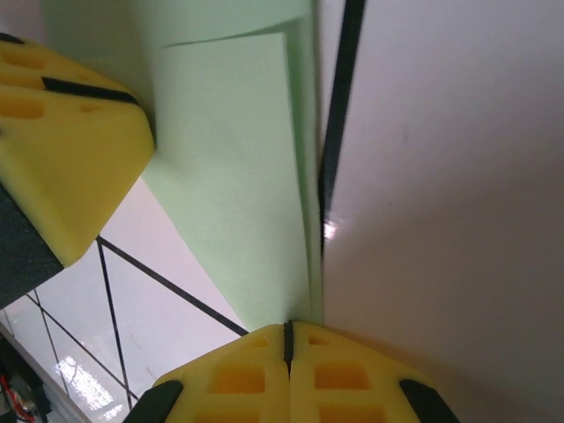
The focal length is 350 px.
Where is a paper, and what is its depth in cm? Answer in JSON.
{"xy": [222, 174], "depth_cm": 9.0}
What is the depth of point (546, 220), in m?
0.053
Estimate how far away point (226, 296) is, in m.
0.107
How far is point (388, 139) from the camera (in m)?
0.062
